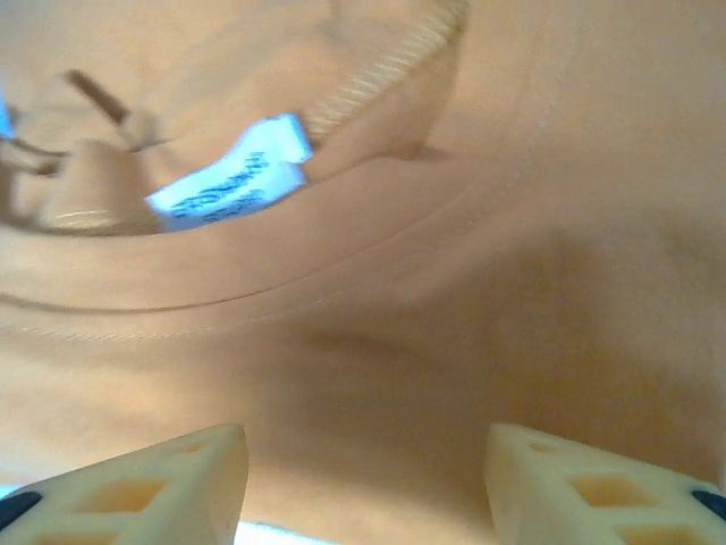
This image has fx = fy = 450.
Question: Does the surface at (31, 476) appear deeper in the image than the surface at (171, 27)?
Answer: no

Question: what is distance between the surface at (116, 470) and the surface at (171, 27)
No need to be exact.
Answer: ~16 cm

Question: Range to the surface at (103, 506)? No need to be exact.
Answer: ~7 cm

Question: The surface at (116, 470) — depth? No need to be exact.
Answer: ~7 cm

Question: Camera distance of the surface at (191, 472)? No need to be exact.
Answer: ~7 cm

